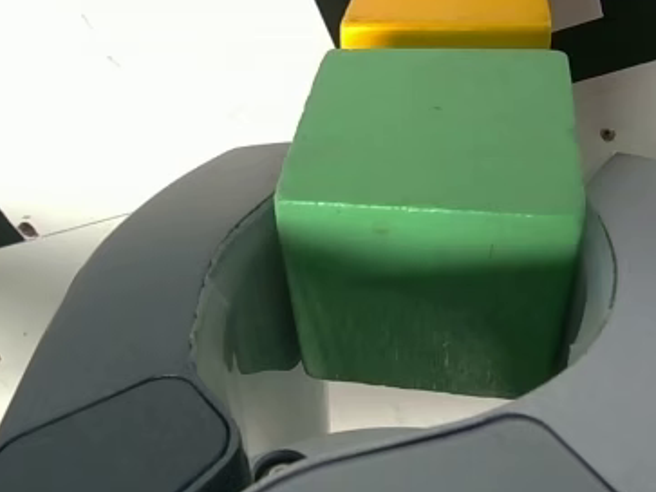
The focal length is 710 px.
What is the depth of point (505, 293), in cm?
9.4
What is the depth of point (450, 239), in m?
0.091
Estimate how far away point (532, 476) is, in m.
0.057
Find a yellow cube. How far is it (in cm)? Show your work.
Location: (476, 6)
Edges: (349, 5), (548, 5)
Apparent size = 548 - 349 = 199 px
True size ~ 4.0 cm
Distance = focal length * true size / apparent size = 710 * 4.0 / 199 = 14.3 cm
